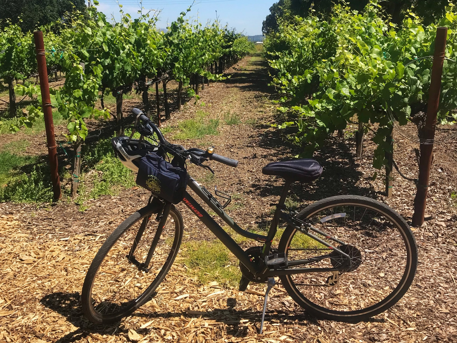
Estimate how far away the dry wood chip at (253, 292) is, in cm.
295.7
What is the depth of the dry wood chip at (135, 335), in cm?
248.6
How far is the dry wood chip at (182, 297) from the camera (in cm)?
290.2
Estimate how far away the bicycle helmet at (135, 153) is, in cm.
229.7
